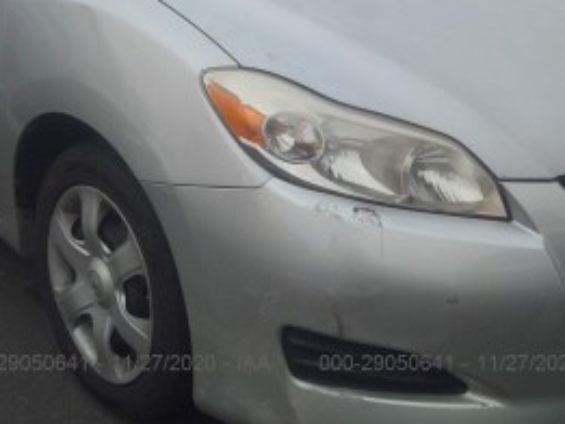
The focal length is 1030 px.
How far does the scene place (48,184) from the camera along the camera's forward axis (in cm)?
267

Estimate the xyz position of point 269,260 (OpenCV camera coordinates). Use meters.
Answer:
(-0.03, 0.09, 2.07)

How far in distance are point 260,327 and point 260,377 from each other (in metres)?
0.12

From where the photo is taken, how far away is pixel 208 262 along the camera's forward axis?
2.18 m

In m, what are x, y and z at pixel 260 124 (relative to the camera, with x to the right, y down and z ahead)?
(-0.04, -0.18, 2.12)

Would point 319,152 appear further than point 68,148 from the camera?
No

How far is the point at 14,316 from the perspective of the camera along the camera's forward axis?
3.19m

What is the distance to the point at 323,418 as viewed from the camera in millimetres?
2152

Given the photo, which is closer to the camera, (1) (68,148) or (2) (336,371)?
(2) (336,371)

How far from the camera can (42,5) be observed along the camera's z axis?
2.59 metres

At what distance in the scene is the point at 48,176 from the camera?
2.66 m

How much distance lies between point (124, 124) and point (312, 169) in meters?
0.48

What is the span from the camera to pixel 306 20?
2302 millimetres

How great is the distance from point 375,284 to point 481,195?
29 centimetres

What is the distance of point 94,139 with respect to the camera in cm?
249

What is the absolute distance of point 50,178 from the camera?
2651 millimetres

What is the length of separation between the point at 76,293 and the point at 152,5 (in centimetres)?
80

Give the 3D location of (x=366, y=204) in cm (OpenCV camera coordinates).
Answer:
(17, -2, 206)

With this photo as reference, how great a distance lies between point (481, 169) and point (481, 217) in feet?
0.32

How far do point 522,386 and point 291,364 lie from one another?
0.48 metres

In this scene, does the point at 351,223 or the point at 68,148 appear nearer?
the point at 351,223
